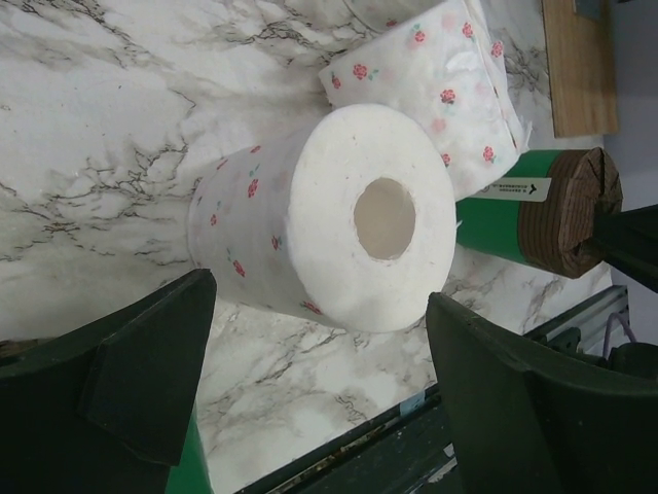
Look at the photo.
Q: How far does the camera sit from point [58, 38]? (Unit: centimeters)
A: 20.3 centimeters.
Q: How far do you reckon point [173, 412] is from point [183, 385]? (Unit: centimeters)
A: 0.9 centimeters.
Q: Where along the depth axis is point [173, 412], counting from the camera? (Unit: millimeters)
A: 113 millimeters.
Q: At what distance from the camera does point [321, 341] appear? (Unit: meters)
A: 0.307 meters.
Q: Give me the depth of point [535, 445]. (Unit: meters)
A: 0.069 meters.
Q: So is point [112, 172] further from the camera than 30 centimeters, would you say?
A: Nope.
